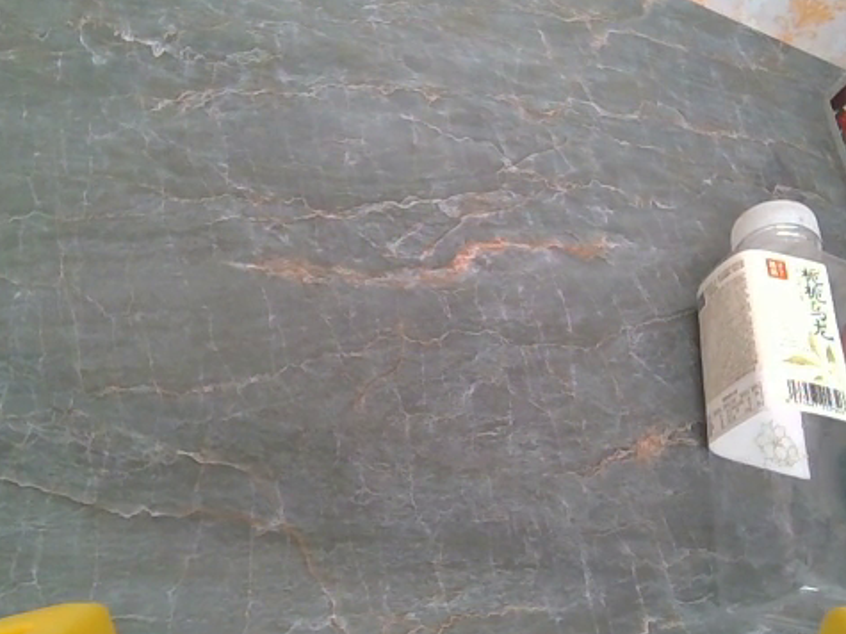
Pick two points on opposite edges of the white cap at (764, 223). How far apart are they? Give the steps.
Actual size ≈ 3.7 cm
Edge pixels: (732, 229), (814, 215)
Size in pixels = sqrt((814 - 732)^2 + (229 - 215)^2) = 83 px
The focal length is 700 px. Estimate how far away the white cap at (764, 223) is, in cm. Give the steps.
Depth = focal length * actual size / size in pixels = 700 * 3.7 / 83 = 31.2 cm
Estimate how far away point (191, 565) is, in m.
0.22
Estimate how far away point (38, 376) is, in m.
0.23
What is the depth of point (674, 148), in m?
0.39
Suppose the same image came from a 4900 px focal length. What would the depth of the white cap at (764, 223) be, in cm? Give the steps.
Depth = focal length * actual size / size in pixels = 4900 * 3.7 / 83 = 218.4 cm
